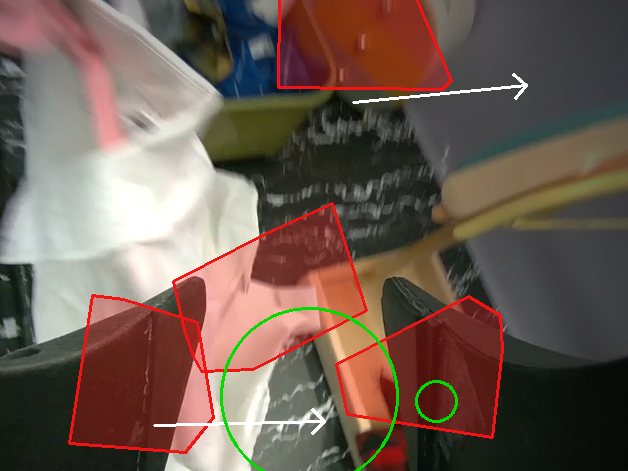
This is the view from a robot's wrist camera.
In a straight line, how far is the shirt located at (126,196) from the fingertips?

8.6 cm away.

